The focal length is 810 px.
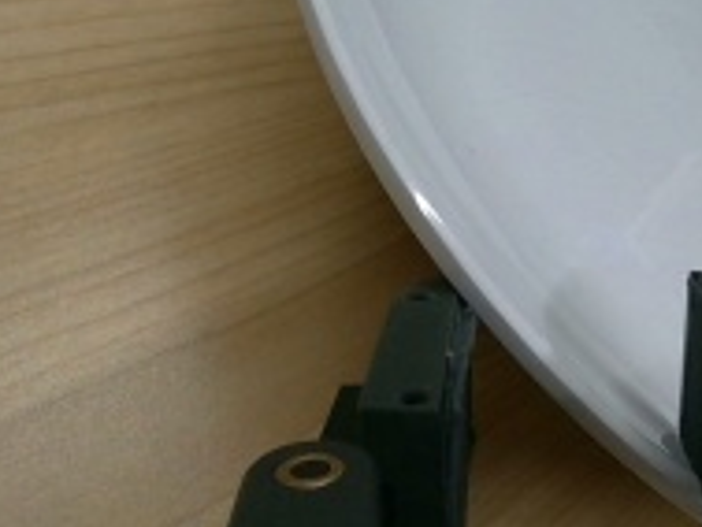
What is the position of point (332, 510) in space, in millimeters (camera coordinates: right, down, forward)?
(-1, 19, 64)

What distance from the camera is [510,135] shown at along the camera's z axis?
0.153 meters

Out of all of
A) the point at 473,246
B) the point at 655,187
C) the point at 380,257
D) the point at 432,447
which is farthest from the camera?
the point at 655,187

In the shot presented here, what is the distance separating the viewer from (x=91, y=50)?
14.8cm

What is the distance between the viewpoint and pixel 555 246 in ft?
0.447

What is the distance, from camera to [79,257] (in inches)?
5.02

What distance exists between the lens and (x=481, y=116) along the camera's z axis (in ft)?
0.482

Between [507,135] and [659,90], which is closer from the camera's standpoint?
[507,135]

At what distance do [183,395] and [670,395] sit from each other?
7.2 cm

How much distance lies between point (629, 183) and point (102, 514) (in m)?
0.118

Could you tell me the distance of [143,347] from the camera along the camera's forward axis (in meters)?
0.124

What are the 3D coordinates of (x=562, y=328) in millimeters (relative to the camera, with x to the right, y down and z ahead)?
(29, 9, 106)

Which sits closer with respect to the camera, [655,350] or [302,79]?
[655,350]

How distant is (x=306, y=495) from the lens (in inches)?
2.60

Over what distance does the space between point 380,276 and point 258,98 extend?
41mm

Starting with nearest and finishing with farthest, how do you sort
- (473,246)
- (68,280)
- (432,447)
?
(432,447) < (473,246) < (68,280)

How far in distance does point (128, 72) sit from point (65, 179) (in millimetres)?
26

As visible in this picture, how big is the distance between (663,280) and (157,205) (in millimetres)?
95

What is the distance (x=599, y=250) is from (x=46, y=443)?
96 millimetres

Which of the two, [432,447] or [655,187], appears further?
[655,187]

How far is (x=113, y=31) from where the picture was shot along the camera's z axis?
15.1 cm

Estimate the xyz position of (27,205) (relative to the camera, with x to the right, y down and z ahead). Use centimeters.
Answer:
(-4.6, -0.8, 12.9)

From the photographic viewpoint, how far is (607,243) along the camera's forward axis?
152 millimetres
